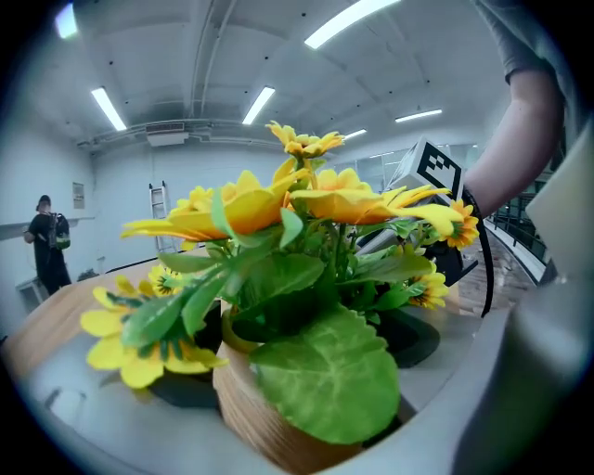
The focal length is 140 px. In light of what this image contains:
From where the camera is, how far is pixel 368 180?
4.98 meters

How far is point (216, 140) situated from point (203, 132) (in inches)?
15.93

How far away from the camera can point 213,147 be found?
3244 mm

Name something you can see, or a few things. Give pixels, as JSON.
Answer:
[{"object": "ribbed pot", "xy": [270, 418]}]

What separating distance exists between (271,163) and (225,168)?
150.1 cm

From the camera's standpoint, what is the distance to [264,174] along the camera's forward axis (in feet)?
13.99

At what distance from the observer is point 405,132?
3424 millimetres

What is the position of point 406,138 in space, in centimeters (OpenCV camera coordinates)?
(376.0, -324.9, 345.8)

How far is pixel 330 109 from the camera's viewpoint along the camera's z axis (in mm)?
3515

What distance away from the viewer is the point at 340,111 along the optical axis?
361.0 centimetres

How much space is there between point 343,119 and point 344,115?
20.4cm

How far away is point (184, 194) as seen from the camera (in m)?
3.01

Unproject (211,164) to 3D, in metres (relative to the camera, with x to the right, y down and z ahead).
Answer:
(-2.369, -1.927, 3.300)

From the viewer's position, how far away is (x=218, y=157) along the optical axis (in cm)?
337.8
